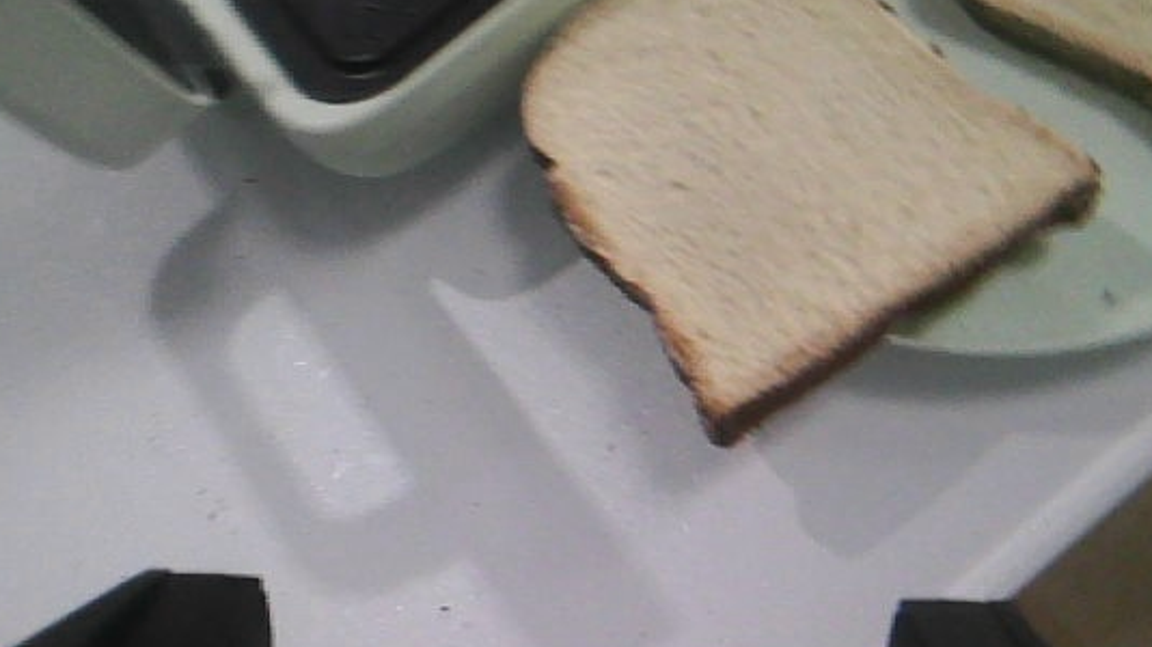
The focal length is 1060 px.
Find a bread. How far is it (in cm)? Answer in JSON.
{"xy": [782, 173], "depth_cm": 27.2}
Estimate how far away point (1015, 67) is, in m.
0.305
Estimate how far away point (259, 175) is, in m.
0.374
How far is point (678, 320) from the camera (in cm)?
25.7
